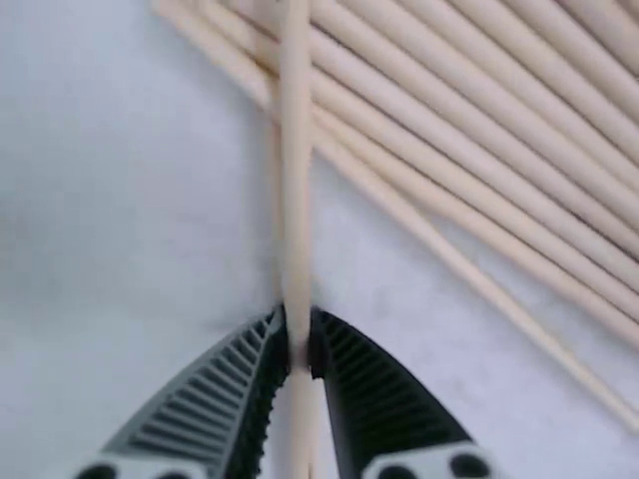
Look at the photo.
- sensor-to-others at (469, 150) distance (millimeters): 120
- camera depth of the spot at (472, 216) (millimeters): 127
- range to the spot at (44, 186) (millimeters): 121
